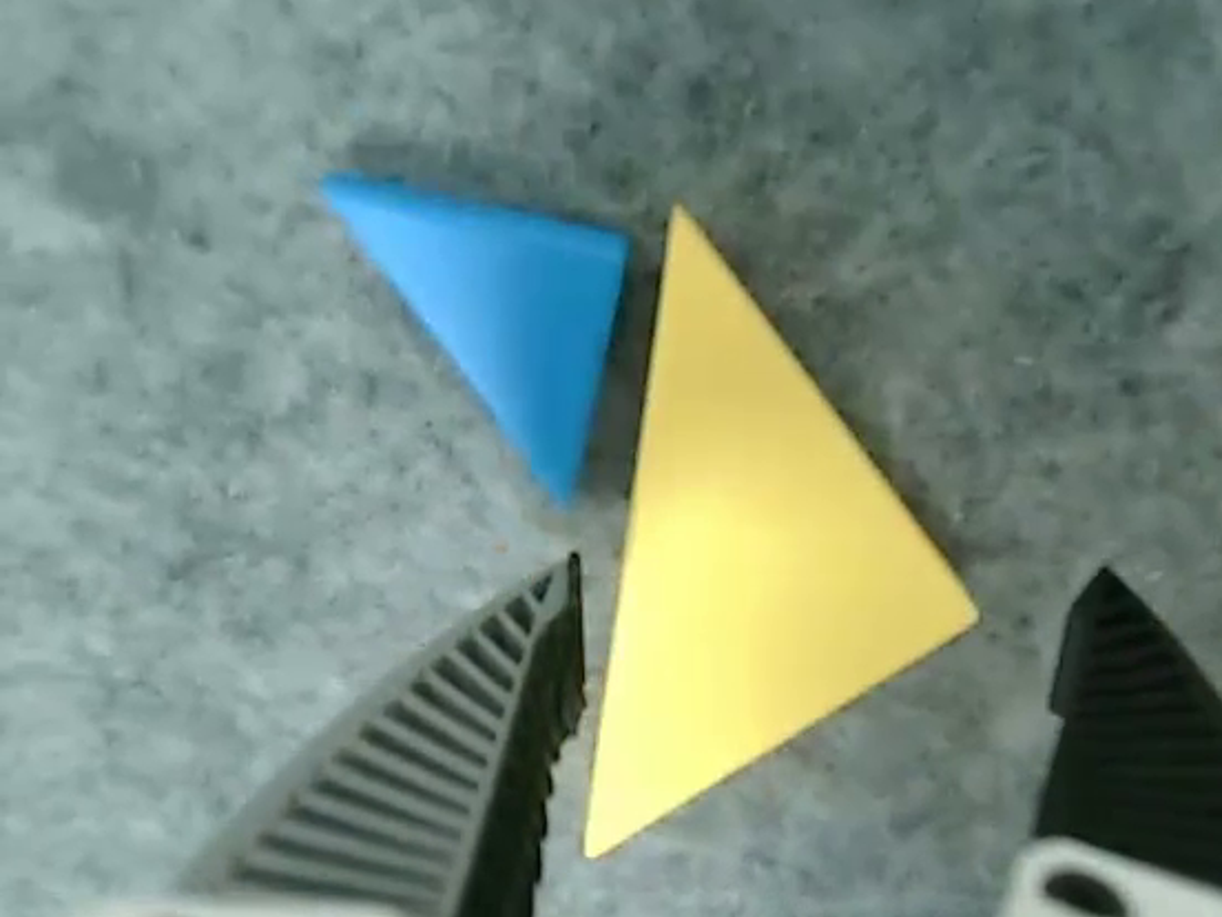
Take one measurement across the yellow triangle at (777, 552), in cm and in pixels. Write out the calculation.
Real size ≈ 4.3 cm
Endpoints: (630, 532), (957, 578)
Size in pixels = sqrt((957 - 630)^2 + (578 - 532)^2) = 330 px
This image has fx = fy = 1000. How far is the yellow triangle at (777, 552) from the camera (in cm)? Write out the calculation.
Distance = focal length * real size / size in pixels = 1000 * 4.3 / 330 = 13.0 cm
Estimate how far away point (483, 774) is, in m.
0.089
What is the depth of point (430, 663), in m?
0.102
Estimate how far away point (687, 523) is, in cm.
12.8
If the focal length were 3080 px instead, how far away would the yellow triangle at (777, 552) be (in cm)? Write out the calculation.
Distance = focal length * real size / size in pixels = 3080 * 4.3 / 330 = 40.1 cm
